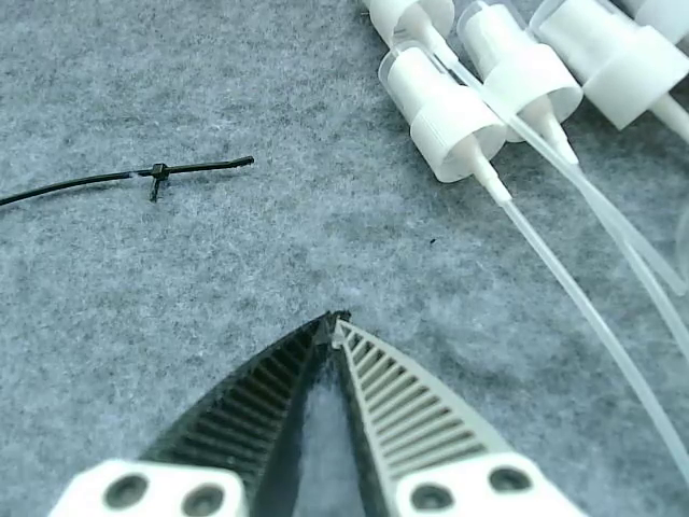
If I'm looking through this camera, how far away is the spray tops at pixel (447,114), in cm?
13.7 cm
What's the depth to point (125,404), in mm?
153 mm
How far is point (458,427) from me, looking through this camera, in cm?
9.0 cm
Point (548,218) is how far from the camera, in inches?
5.6 in
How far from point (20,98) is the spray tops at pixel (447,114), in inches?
7.0 in
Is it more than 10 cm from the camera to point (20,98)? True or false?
True
